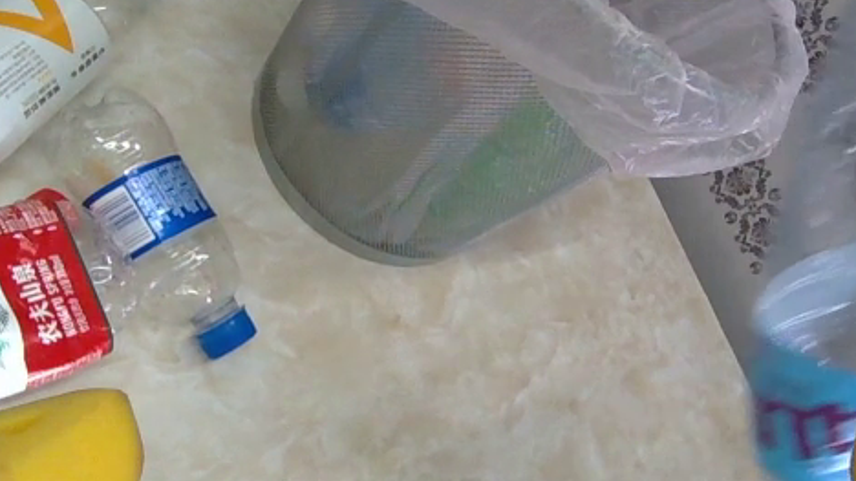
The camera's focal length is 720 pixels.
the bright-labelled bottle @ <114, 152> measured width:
5.1 centimeters
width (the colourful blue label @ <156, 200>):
5.1 centimeters
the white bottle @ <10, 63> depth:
36.0 centimeters
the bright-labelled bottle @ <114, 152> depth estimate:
38.0 centimeters
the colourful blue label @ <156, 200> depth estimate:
38.3 centimeters
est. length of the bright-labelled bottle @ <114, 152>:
16.0 centimeters
